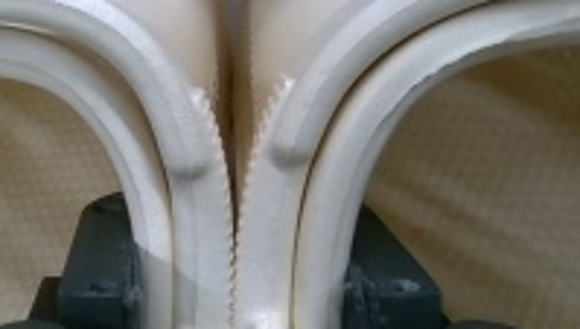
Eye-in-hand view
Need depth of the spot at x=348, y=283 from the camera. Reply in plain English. From the lens, the spot at x=348, y=283 is about 3.4 in away.
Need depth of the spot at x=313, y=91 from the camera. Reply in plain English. From the lens, the spot at x=313, y=91 is about 3.2 in away.
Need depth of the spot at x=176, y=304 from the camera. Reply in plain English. From the lens, the spot at x=176, y=304 is about 3.4 in away.
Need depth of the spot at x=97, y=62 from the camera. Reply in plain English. From the lens, the spot at x=97, y=62 is about 3.3 in away.
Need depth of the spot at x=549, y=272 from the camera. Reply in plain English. From the lens, the spot at x=549, y=272 is about 6.8 in away.
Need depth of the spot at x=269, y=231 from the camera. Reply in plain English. From the lens, the spot at x=269, y=231 is about 3.4 in away.
